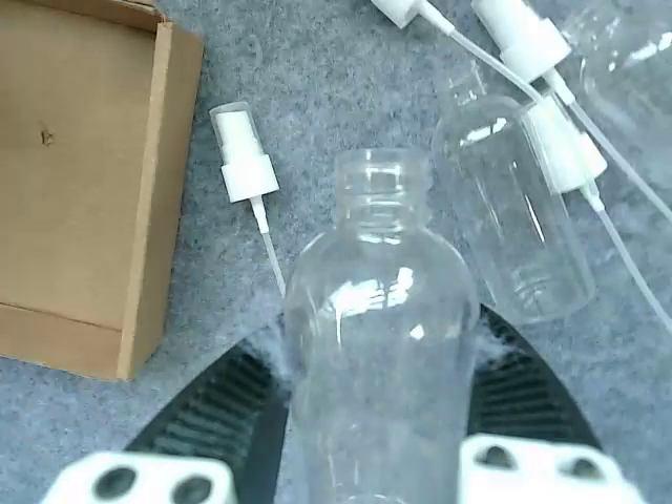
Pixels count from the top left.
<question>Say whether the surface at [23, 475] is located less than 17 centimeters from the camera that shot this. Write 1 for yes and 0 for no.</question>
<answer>0</answer>
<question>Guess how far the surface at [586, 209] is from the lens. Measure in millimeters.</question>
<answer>215</answer>
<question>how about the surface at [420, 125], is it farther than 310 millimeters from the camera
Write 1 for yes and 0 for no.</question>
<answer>0</answer>
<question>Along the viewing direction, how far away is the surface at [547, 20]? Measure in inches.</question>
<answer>7.1</answer>
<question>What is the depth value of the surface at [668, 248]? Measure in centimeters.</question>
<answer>21.7</answer>
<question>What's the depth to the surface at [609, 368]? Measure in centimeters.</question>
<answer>23.5</answer>
